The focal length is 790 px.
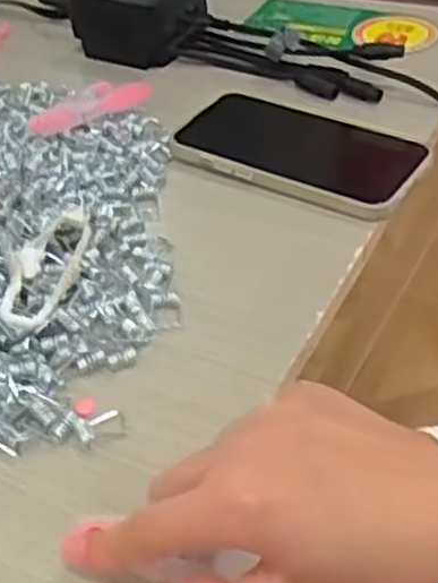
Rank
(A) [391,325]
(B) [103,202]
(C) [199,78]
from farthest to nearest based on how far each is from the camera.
(A) [391,325], (C) [199,78], (B) [103,202]

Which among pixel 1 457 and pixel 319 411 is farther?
pixel 1 457

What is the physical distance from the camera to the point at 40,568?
29.2 cm

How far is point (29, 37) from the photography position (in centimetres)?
65.2

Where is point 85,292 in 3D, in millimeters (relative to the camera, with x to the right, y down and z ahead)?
(-67, 1, 398)

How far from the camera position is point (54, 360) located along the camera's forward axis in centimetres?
36.5

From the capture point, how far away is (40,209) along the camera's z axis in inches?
17.38

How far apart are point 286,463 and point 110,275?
0.188 metres

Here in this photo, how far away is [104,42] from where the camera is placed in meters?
0.602

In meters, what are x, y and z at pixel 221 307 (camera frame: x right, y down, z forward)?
(0.001, 0.008, 0.401)

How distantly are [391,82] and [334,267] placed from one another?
0.583ft

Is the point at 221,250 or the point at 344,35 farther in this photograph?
the point at 344,35

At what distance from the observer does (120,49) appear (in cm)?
60.0

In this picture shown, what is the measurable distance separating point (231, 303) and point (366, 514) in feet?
0.579

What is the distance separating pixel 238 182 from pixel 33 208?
0.393ft

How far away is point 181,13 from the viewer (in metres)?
0.585

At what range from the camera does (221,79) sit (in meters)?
0.579

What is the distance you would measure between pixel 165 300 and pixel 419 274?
1090 millimetres

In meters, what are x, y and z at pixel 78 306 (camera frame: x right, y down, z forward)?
(-0.070, 0.007, 0.392)

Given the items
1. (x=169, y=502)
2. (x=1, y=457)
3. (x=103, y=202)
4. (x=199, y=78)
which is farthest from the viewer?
(x=199, y=78)

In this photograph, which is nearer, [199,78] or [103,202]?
[103,202]

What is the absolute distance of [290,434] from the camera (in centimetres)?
26.0

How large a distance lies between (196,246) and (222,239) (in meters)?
0.016
